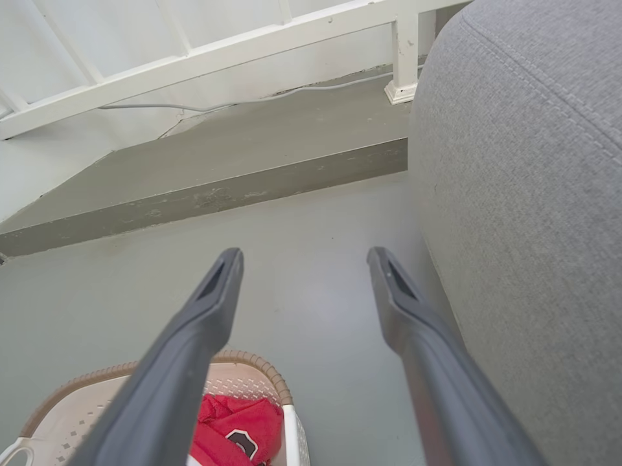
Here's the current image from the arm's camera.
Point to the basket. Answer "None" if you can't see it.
column 262, row 365
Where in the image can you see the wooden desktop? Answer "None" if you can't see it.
None
